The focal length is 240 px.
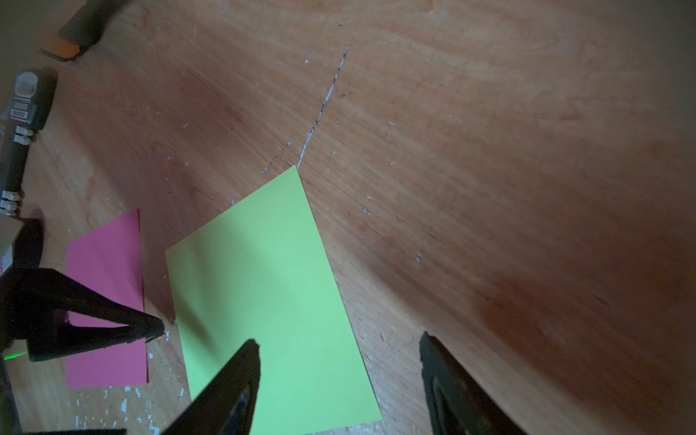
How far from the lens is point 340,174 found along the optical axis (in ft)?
0.506

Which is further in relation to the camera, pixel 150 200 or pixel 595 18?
pixel 150 200

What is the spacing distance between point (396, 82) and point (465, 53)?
38 millimetres

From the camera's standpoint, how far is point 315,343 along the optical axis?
150 mm

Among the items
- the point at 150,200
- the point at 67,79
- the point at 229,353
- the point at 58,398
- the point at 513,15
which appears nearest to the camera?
the point at 513,15

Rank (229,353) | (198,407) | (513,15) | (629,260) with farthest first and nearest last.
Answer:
(229,353), (513,15), (629,260), (198,407)

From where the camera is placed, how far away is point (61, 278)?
17.3 cm

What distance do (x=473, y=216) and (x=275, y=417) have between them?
16.6 centimetres

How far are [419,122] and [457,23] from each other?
2.14 inches

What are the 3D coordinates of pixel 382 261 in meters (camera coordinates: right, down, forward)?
(0.023, 0.025, 0.138)

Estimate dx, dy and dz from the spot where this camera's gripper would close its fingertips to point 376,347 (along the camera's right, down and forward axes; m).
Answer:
(0.019, 0.019, 0.040)

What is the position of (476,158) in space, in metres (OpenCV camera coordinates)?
(0.069, -0.026, 0.124)

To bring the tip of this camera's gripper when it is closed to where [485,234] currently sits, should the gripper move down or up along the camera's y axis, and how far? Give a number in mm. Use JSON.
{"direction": "up", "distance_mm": 41}

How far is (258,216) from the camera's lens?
0.179 meters

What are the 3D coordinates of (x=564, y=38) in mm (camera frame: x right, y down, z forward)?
(105, -76, 114)

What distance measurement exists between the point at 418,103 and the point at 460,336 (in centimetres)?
11.7

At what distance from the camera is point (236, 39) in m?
0.206

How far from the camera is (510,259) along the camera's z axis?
0.374 ft

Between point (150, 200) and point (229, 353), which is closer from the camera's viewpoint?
point (229, 353)

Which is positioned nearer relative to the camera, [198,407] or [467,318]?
[198,407]

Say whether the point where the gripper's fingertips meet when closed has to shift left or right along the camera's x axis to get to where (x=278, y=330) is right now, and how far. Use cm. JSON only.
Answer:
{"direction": "left", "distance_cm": 4.3}

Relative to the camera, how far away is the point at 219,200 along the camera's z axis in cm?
19.6

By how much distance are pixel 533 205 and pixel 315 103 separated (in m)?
0.137

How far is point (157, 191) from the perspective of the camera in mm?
230

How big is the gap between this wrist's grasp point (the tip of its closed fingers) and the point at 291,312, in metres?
0.073

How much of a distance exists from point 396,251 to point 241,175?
0.129 m

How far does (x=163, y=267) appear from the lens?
0.216 metres
